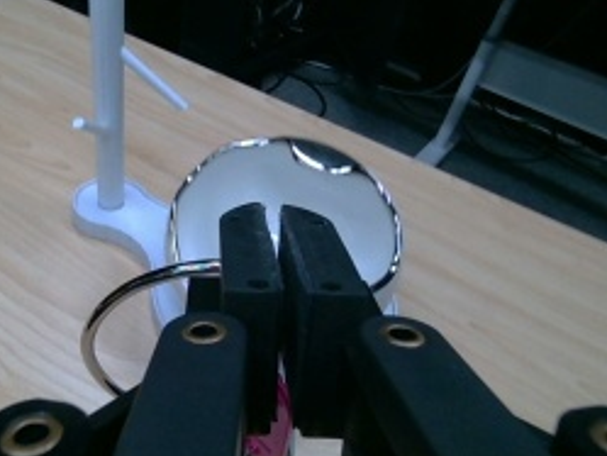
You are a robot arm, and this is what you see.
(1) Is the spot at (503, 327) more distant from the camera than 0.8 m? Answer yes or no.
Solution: no
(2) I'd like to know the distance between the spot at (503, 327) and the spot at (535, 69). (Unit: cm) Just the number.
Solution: 135.9
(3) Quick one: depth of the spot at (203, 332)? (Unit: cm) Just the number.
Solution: 7.3
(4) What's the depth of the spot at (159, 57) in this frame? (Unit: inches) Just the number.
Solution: 23.8
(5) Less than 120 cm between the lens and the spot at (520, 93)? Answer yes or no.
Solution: no
